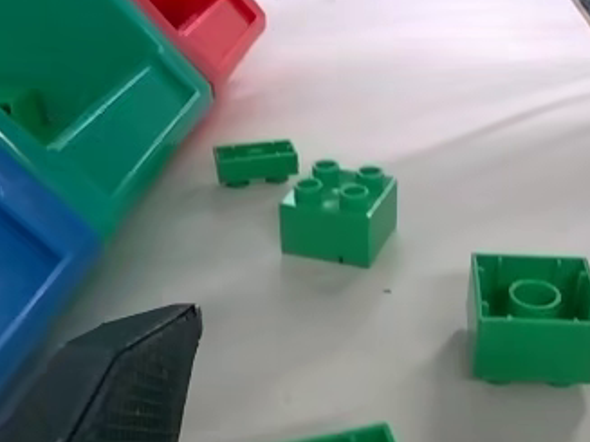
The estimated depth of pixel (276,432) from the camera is 17 cm.
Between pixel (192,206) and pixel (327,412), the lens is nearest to pixel (327,412).
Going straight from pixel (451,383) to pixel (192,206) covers 13 cm.
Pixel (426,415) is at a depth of 17 cm.
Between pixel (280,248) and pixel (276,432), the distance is 8 cm.
